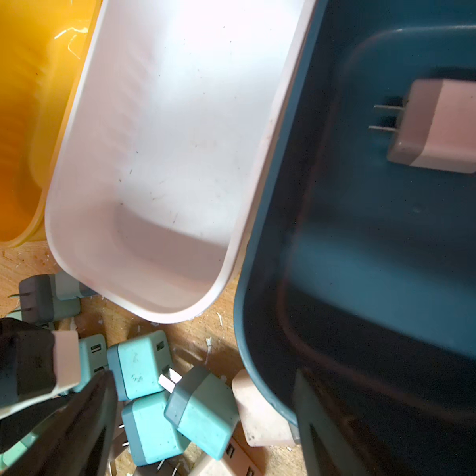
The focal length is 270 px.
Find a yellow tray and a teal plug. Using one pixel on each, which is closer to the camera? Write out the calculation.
Yellow tray: at (37, 33), depth ≈ 31.2 cm
Teal plug: at (201, 409), depth ≈ 17.5 cm
Comparison: 17.5 < 31.2
Closer: teal plug
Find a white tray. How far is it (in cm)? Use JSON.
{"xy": [153, 197], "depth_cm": 25.0}
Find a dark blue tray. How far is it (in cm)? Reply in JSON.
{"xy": [417, 278], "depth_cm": 16.6}
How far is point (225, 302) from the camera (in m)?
0.218
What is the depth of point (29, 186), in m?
0.327
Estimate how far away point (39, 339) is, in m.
0.147
